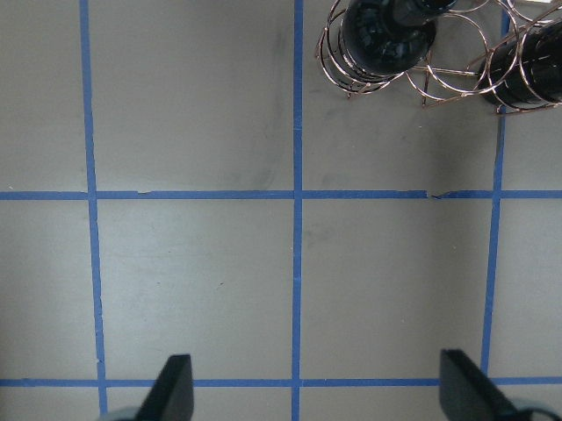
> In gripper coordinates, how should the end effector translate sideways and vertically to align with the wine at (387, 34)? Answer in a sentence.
The sideways and vertical offset from the gripper's axis to the wine at (387, 34) is 6 centimetres right and 17 centimetres up.
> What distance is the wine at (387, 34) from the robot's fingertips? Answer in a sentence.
The distance from the fingertips to the wine at (387, 34) is 23 centimetres.
